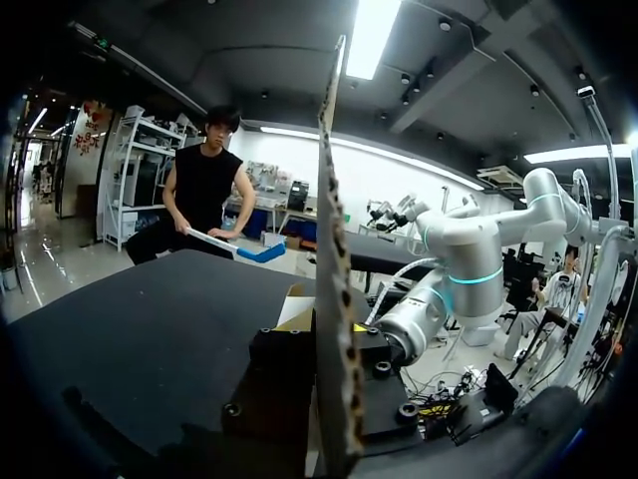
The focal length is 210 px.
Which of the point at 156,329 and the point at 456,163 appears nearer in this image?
the point at 156,329

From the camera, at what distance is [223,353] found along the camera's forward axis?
26.9 centimetres

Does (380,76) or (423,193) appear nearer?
(380,76)

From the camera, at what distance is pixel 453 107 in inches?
110.10

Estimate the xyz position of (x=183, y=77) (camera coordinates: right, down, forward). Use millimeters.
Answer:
(-2329, -2667, 2243)

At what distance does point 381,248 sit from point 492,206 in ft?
18.751

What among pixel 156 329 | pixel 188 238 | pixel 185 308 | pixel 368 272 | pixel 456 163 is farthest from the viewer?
pixel 456 163

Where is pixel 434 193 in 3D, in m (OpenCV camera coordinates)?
(3.013, -1.093, 4.965)

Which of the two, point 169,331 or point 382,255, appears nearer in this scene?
point 169,331

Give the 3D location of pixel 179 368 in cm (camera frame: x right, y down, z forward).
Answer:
(-19.9, 19.0, 20.1)

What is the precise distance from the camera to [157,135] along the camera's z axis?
86.69 inches

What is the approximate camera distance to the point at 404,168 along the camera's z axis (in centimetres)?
490.8

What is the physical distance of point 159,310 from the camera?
0.304 metres

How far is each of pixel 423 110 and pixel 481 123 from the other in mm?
1449

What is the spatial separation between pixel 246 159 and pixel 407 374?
17.587ft

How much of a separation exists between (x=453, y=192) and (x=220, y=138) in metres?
5.851

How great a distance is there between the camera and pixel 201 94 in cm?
297.5

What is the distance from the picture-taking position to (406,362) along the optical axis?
25.8cm

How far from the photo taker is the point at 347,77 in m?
2.927

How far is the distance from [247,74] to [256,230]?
3.385 metres

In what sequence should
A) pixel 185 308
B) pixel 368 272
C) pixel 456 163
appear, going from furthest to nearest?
pixel 456 163 → pixel 368 272 → pixel 185 308

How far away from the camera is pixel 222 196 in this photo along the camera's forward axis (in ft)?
3.954

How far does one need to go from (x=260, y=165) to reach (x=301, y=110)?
1677 mm
